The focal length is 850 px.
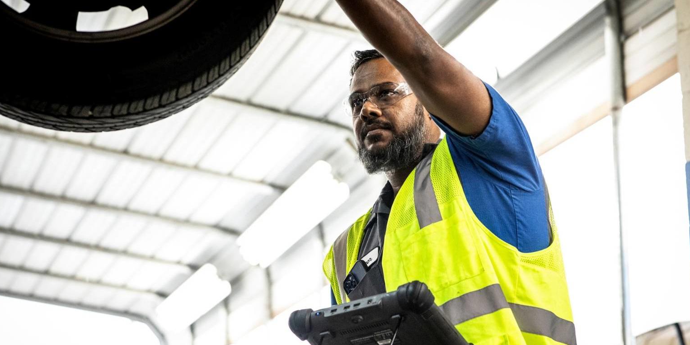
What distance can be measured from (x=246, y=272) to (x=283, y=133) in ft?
9.37

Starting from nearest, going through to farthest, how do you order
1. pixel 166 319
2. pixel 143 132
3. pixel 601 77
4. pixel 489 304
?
pixel 489 304, pixel 601 77, pixel 143 132, pixel 166 319

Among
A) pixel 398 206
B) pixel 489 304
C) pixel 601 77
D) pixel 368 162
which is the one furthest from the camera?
pixel 601 77

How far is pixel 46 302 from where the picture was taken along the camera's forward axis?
38.8 ft

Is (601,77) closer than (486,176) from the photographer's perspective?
No

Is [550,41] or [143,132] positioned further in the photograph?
[143,132]

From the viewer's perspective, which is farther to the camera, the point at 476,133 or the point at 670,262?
the point at 670,262

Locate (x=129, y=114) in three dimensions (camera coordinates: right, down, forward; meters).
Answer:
(-0.53, -0.14, 2.11)

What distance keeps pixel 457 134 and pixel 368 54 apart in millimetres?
953

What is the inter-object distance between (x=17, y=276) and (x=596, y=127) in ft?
27.1

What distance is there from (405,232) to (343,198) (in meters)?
6.30

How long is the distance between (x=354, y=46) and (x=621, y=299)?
3.21 m

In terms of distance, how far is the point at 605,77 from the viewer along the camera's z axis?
220 inches

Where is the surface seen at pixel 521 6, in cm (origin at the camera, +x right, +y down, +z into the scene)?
(122, -115, 590)

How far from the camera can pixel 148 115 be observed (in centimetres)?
212

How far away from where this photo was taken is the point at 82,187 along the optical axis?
9219 mm

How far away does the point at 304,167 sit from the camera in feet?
28.4

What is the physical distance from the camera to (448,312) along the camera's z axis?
6.42ft

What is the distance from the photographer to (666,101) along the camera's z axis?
5.09 meters

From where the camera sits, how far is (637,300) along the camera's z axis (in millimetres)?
4826

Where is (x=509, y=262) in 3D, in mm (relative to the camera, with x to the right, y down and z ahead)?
(389, 211, 2013)

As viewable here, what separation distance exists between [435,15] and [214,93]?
2185mm

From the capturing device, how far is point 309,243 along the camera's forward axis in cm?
936
